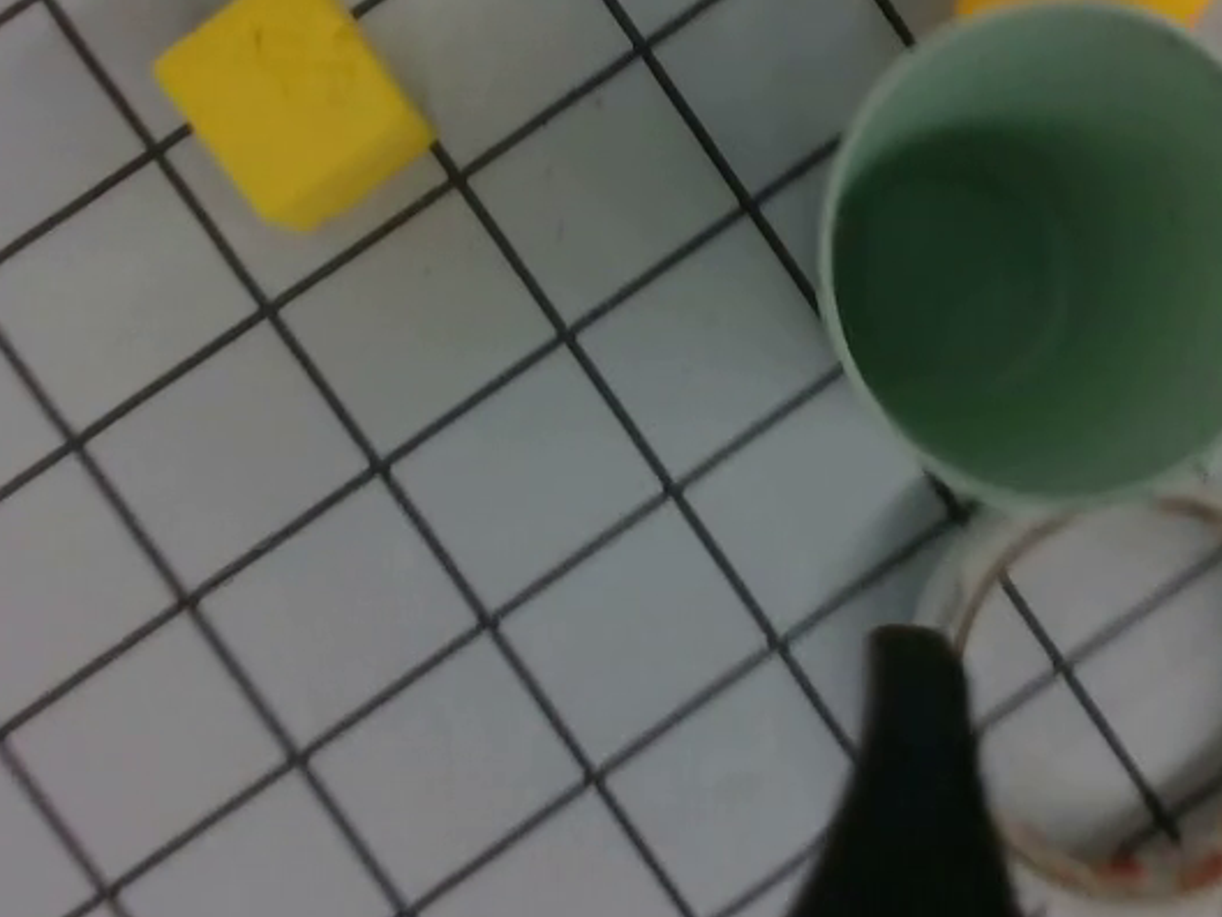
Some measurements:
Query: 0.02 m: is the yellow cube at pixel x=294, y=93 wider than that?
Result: yes
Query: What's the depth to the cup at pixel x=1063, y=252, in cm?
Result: Approximately 30.3 cm.
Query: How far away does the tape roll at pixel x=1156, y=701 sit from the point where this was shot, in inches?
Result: Maybe 12.3 in.
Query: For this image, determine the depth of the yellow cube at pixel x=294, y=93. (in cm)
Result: Close to 28.0 cm.
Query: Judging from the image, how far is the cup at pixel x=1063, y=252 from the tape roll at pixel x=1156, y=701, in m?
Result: Looks like 0.101 m.
